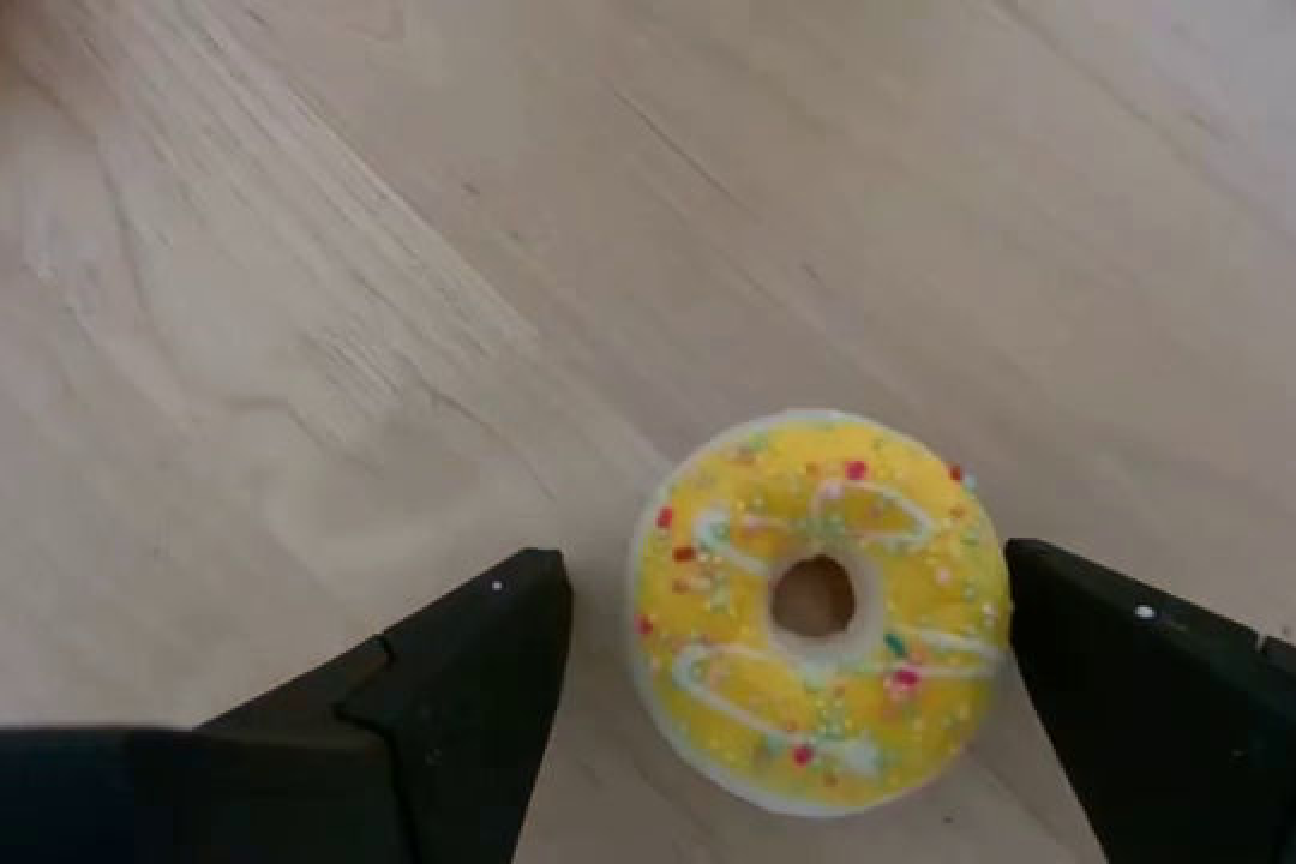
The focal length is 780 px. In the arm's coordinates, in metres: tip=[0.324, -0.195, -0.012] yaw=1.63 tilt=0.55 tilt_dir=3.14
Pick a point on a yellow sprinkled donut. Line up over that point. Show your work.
Yellow sprinkled donut: pixel (819, 598)
Where the gripper would land: (789, 567)
Gap right in the picture: about 0.002 m
Gap up in the picture: about -0.004 m
Picture right, in the arm's axes = (cos(yaw), sin(yaw)) = (cos(1.63), sin(1.63)) = (-0.059, 0.998)
Picture up, in the arm's axes = (-sin(yaw), cos(yaw)) = (-0.998, -0.059)
Move = gap right * picture right + gap up * picture up = 0.002 * (-0.059, 0.998) + (-0.004) * (-0.998, -0.059) = (0.004, 0.002) m
Target = tip + move = (0.324, -0.195) + (0.004, 0.002) = (0.328, -0.193) m
Distance to move = sqrt(0.004^2 + 0.002^2) = 0.004 m
Lined up already (within 0.02 m)? 0.004 < 0.02, so yes
